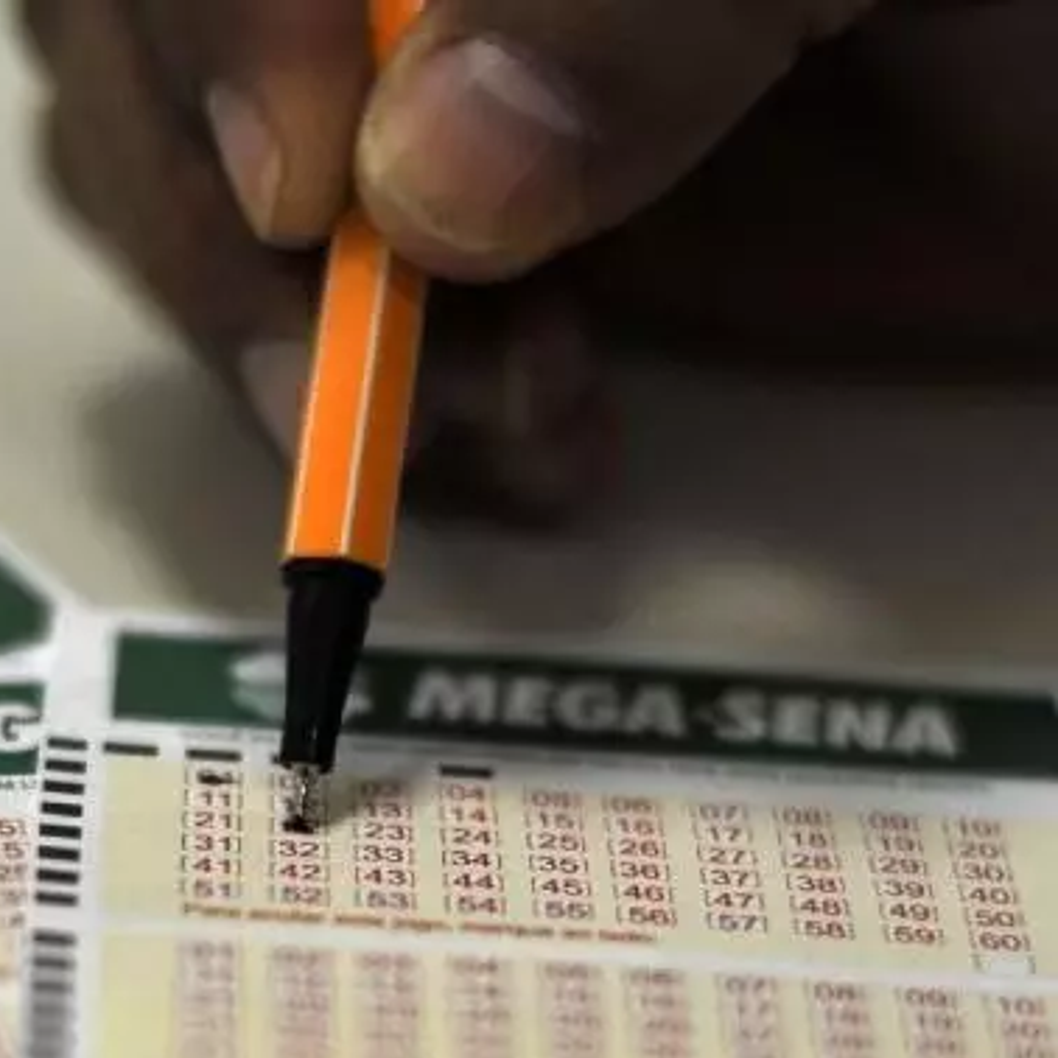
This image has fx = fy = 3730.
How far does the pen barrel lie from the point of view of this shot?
29.4 centimetres.
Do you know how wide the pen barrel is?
0.8 centimetres.
